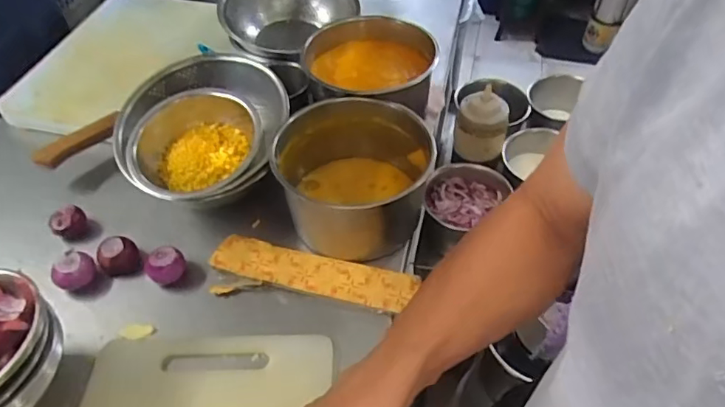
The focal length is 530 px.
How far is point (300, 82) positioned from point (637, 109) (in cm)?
67.0

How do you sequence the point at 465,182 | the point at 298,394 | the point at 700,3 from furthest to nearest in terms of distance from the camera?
the point at 465,182 > the point at 298,394 > the point at 700,3

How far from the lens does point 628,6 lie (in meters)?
2.219

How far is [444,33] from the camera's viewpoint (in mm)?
1052

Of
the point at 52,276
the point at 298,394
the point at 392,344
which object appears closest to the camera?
the point at 392,344

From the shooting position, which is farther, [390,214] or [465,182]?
[465,182]

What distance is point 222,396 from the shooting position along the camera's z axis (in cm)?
55.0

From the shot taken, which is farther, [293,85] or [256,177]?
[293,85]

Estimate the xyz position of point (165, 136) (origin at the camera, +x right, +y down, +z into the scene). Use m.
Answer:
(-0.266, -0.091, 0.712)

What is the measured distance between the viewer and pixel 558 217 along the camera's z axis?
389 mm

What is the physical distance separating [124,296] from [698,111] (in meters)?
0.618

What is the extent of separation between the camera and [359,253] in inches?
26.35

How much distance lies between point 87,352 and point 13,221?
0.813ft

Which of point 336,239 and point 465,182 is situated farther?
point 465,182

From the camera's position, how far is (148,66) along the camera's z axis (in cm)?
89.1

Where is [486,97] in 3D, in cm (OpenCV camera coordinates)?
(16.8, -14.3, 71.5)

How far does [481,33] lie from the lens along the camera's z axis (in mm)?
2520

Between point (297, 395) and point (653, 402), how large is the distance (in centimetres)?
38.8

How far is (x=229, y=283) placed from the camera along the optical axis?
25.24 inches

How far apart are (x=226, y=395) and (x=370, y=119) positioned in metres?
0.375

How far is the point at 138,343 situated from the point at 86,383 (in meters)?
0.064

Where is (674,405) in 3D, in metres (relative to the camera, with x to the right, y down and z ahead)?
(0.128, 0.083, 0.218)

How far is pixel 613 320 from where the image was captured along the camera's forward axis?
0.835 feet
